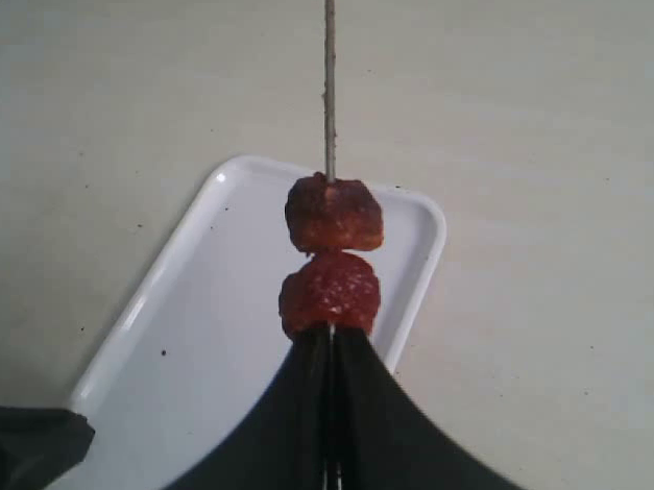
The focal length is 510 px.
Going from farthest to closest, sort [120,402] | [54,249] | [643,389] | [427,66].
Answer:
[54,249] > [427,66] > [120,402] > [643,389]

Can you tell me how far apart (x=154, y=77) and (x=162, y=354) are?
0.292m

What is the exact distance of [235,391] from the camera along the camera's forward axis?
1.055 feet

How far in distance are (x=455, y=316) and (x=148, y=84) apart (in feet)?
1.244

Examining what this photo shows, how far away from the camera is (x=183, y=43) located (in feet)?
1.705

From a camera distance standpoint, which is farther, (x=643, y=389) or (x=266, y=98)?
(x=266, y=98)

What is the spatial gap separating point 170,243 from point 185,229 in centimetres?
1.5

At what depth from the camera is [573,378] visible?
26.7 cm

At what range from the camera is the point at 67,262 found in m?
0.425

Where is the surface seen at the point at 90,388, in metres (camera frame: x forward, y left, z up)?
(0.351, 0.158, -0.096)

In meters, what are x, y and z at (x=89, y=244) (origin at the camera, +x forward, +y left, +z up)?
(0.426, 0.196, 0.001)

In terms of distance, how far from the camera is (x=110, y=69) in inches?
21.17

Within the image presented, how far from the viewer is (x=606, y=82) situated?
13.44 inches

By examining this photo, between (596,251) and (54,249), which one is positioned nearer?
(596,251)

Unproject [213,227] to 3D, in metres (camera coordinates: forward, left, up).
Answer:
(0.389, 0.086, 0.013)

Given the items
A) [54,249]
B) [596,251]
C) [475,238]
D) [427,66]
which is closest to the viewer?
[596,251]

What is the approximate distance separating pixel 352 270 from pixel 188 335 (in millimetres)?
260

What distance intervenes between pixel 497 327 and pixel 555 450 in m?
0.066

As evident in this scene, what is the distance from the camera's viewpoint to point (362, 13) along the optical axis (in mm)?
454

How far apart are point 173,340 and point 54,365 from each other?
98 mm

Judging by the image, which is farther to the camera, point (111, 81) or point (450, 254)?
point (111, 81)

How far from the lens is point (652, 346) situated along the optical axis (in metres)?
0.263

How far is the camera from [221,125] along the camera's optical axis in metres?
0.443
